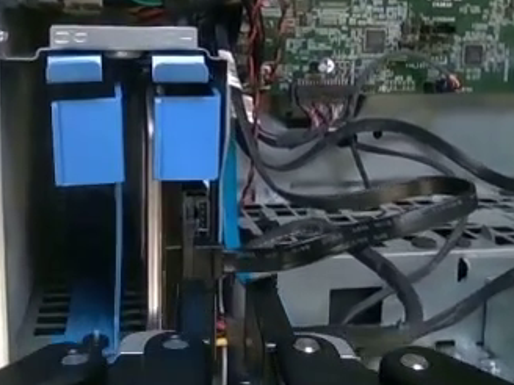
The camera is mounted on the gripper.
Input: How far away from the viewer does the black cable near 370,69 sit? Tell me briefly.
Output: Looks like 33.4 centimeters.
